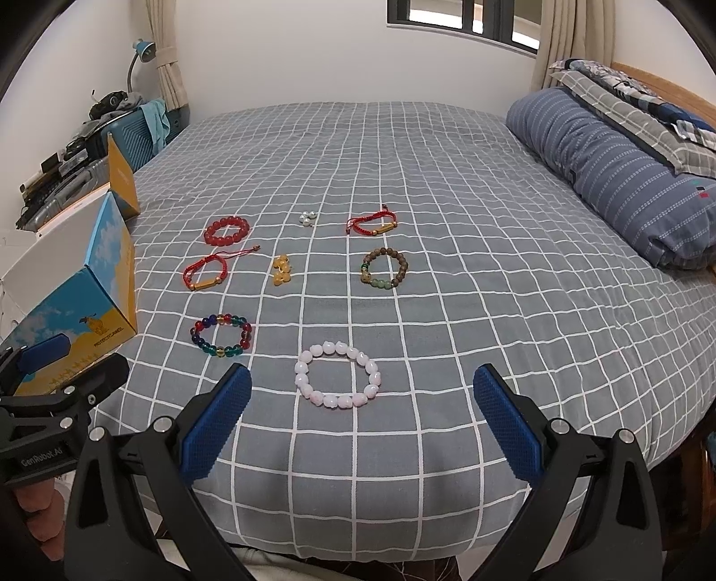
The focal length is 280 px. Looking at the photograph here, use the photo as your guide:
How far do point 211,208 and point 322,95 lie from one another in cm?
87.0

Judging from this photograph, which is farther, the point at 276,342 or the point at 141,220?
the point at 141,220

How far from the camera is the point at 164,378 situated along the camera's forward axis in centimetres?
21.0

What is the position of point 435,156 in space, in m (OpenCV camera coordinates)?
(0.194, -0.371, 0.676)

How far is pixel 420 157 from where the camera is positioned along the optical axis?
65.9cm

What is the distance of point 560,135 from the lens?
58.0 centimetres

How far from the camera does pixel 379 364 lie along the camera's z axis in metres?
0.239

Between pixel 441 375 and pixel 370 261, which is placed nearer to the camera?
pixel 441 375

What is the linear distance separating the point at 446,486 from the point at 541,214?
1.698 ft

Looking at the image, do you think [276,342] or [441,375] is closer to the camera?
[441,375]

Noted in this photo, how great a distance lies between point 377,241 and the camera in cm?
36.1

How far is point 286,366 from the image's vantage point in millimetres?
237

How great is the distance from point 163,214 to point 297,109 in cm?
77.2

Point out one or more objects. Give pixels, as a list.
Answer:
- pink bead bracelet (338, 374)

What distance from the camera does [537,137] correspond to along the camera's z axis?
2.291 feet

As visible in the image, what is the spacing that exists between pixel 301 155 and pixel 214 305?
1.719 feet

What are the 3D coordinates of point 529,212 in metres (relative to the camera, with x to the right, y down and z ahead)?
(0.325, -0.156, 0.461)

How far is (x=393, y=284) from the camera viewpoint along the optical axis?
0.303 meters
